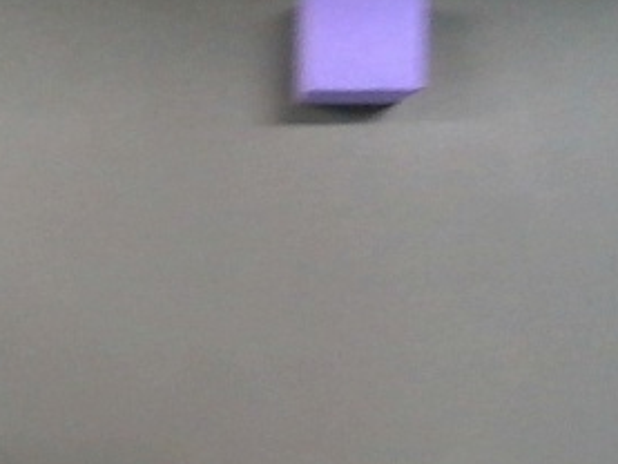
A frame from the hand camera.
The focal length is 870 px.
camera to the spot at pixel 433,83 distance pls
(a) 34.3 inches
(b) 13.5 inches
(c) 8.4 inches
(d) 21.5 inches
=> d
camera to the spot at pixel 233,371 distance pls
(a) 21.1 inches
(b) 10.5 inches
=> a
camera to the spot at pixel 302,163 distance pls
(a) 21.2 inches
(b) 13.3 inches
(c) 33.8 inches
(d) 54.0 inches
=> a
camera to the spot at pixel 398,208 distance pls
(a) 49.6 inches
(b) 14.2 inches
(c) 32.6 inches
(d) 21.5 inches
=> d
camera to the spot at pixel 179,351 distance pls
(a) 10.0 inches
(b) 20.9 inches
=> b
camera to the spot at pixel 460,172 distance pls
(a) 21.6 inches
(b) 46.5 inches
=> a
